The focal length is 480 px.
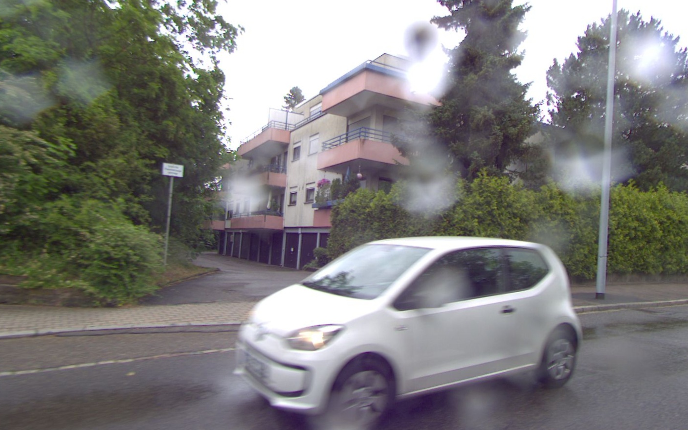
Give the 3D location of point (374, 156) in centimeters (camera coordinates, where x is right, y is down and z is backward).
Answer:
(128, -236, -2048)

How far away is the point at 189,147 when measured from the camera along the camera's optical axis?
14099 mm

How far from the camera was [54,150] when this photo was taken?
894 centimetres

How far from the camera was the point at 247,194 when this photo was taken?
34978 millimetres

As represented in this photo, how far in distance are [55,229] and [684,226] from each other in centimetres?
2036

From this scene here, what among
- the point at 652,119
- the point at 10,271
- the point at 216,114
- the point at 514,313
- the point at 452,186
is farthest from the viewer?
the point at 652,119

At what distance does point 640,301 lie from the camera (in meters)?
11.5

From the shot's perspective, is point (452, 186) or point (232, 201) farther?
point (232, 201)

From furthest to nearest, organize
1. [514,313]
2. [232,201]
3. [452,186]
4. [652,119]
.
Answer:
1. [232,201]
2. [652,119]
3. [452,186]
4. [514,313]

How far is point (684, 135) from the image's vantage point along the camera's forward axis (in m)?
23.2

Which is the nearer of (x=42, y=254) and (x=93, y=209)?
(x=42, y=254)

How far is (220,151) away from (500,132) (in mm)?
9345

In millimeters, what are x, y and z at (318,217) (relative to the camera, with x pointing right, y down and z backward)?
(-1209, 132, -22854)

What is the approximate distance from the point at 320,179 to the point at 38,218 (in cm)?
1534

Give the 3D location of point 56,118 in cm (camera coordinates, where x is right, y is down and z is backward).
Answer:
(-565, -181, -953)

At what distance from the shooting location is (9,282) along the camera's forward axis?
8.00m

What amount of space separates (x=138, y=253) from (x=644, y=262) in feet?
54.0

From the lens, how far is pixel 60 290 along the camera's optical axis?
807 cm

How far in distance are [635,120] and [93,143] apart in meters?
22.8

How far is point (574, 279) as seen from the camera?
16.8ft

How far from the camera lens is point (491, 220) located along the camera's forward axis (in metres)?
13.0

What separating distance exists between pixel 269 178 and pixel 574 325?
2752cm
